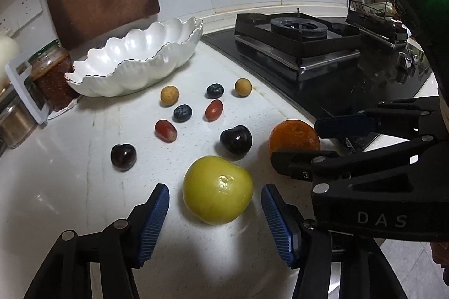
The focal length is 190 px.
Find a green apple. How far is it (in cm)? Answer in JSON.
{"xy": [217, 189], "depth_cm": 11.4}
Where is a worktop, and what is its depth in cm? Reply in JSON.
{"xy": [60, 190], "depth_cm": 17.8}
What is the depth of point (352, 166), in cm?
7.1
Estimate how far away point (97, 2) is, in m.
0.307
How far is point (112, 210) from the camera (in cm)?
15.6
